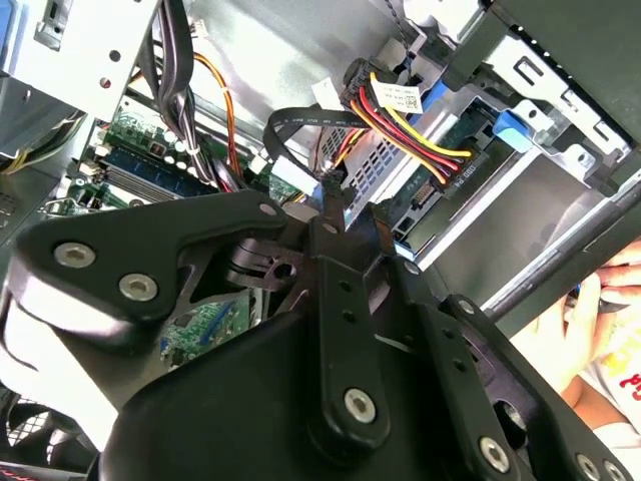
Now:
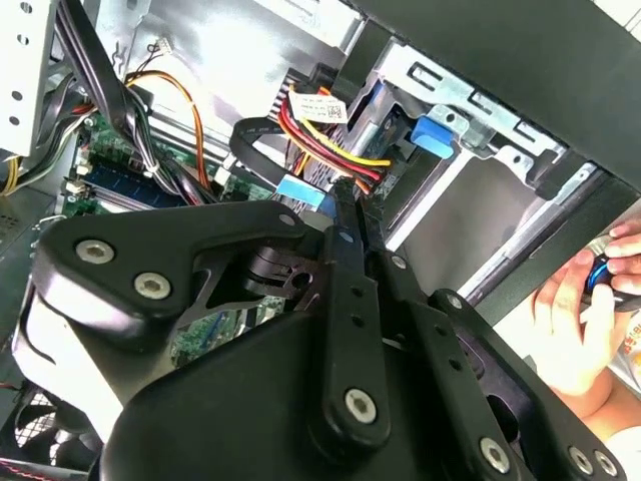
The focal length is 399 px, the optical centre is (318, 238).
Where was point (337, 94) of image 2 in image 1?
[446, 81]
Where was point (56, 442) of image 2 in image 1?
[50, 444]
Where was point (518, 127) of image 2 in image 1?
[597, 126]
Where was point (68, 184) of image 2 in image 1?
[82, 166]
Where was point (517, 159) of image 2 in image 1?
[581, 158]
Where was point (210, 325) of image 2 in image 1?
[211, 320]
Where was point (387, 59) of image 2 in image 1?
[496, 51]
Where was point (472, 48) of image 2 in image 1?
[579, 46]
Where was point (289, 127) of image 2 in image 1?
[371, 115]
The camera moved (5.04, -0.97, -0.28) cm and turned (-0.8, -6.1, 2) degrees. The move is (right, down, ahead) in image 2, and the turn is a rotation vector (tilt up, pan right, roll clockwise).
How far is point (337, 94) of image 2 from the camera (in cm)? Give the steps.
In image 1: (446, 81)
Lens distortion: small
Corrected for the turn = (446, 81) rotated by (0.8, 6.1, -2) degrees = (490, 63)
Parallax in x = 490 - 337 = 153 px
Pixels from centre = 490 - 318 = 172 px
Depth = (focal length * move right - pixels from centre * move ahead) / parallax = (399 * 5.04 - 172 * (-0.28)) / 153 = (2010.96 - (-48.16)) / 153 = 2059.12 / 153 = 13.5 cm
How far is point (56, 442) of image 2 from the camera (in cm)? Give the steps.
In image 1: (50, 444)
Lens distortion: small
Corrected for the turn = (50, 444) rotated by (0.8, 6.1, -2) degrees = (116, 433)
Parallax in x = 116 - 56 = 60 px
Pixels from centre = 116 - 318 = -202 px
Depth = (focal length * move right - pixels from centre * move ahead) / parallax = (399 * 5.04 - (-202) * (-0.28)) / 60 = (2010.96 - 56.56) / 60 = 1954.4 / 60 = 32.6 cm
